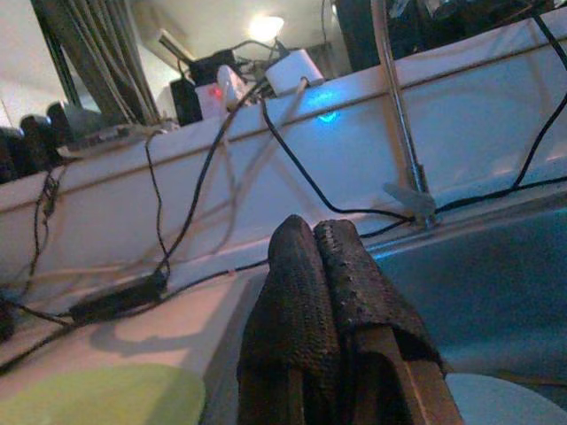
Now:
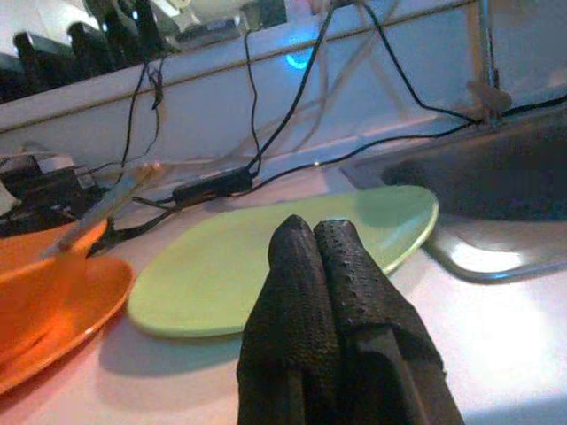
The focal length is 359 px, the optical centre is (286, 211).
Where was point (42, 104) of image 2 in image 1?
out of view
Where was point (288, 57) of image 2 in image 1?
[191, 160]
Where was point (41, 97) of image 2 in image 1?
out of view
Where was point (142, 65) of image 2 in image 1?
[45, 173]
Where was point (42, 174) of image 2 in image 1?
out of view
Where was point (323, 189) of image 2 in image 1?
[202, 321]
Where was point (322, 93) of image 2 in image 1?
[231, 194]
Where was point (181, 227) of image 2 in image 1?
[38, 370]
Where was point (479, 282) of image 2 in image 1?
out of view
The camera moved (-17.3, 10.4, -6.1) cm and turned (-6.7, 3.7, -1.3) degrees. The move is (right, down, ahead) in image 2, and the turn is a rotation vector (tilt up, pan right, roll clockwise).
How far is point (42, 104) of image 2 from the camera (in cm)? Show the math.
Match in image 1: out of view, so can't triangulate
Depth by eye ≈ 57.8 cm
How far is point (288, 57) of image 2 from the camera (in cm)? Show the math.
Match in image 1: (191, 160)
Lens distortion: small
Corrected for the turn = (191, 160) rotated by (6.7, -3.7, 1.3) degrees = (165, 112)
Shift in x = 165 − 288 = -123 px
Pixels from centre = 165 − 286 = -121 px
Depth = (focal length × move right − pixels from centre × move ahead) / shift = (359 × (-17.3) − (-121) × (-6.1)) / (-123) = (-6210.7 − 738.1) / (-123) = -6948.8 / (-123) = 56.5 cm
